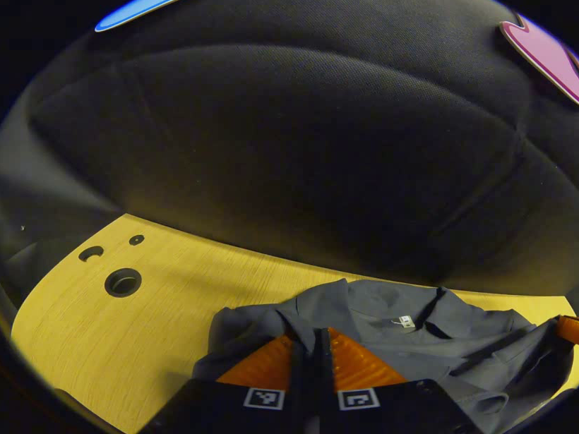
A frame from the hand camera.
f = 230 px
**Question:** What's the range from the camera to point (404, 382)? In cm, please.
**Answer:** About 6cm from the camera.

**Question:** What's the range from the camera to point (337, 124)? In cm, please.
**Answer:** About 13cm from the camera.

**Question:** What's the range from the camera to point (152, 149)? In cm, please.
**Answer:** About 18cm from the camera.

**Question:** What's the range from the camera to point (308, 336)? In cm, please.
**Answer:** About 12cm from the camera.

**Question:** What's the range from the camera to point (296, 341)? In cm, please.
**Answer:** About 11cm from the camera.

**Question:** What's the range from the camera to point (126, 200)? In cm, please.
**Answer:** About 27cm from the camera.

